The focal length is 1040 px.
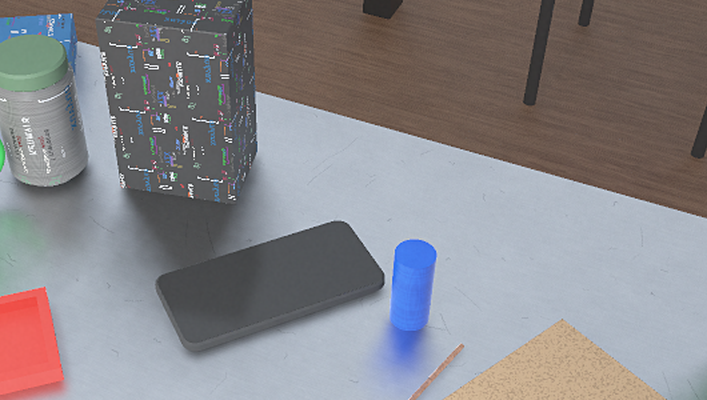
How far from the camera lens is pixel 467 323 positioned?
0.731m

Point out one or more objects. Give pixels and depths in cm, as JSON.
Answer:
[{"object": "cylinder", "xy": [412, 284], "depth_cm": 69.3}]

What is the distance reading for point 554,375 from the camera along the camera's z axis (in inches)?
25.95

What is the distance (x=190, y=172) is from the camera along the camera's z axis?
2.627ft

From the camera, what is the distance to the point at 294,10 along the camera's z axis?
8.794ft

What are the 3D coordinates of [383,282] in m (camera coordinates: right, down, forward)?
(0.021, 0.059, 0.749)

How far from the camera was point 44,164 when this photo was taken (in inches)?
31.55

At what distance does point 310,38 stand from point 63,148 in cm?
182.5

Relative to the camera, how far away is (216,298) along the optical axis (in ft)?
2.389

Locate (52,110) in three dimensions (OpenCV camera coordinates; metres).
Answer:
(-0.225, -0.068, 0.774)

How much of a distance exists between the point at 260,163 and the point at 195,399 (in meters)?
0.244

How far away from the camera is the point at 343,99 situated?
2.399 m

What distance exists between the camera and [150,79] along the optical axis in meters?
0.748
